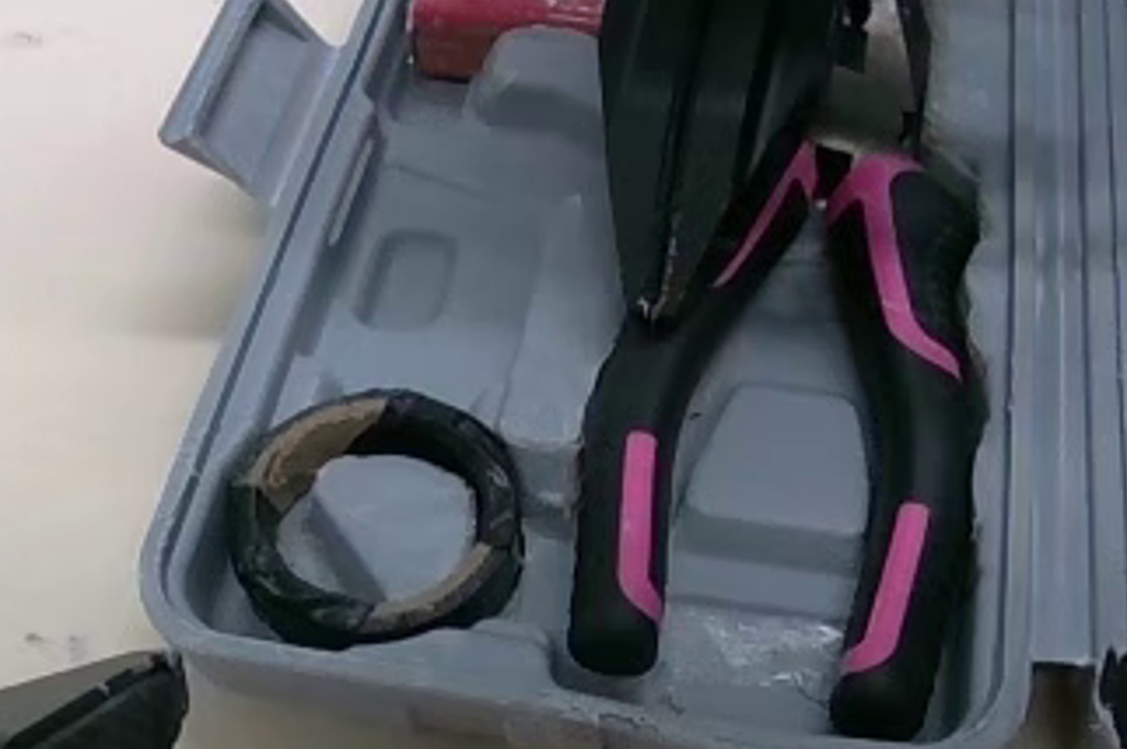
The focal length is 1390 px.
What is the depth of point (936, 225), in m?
0.220
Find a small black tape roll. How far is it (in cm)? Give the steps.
Pixel: (372, 425)
Endpoints: (228, 541), (515, 493)
Size in the image = sqrt((515 - 228)**2 + (541 - 493)**2) = 291 px
True size ~ 4.2 cm
Depth = focal length * true size / size in the image = 1390 * 4.2 / 291 = 20.1 cm
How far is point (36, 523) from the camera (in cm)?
23.1
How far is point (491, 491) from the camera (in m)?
0.203
